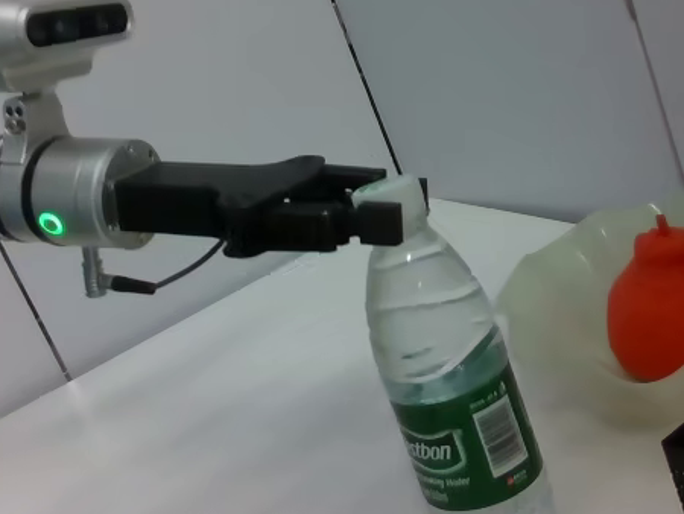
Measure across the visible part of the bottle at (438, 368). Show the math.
True size ≈ 5.8 cm
Endpoints: (385, 385), (505, 347)
Apparent size = √((505 − 385)² + (385 − 347)²) = 126 px
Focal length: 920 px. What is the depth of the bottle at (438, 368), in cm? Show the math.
Distance = focal length × true size ÷ apparent size = 920 × 5.8 ÷ 126 = 42.3 cm
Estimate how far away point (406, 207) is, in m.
0.41
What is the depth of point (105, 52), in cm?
88.0
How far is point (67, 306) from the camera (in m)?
0.90
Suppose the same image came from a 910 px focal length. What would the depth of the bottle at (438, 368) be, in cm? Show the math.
Distance = focal length × true size ÷ apparent size = 910 × 5.8 ÷ 126 = 41.9 cm
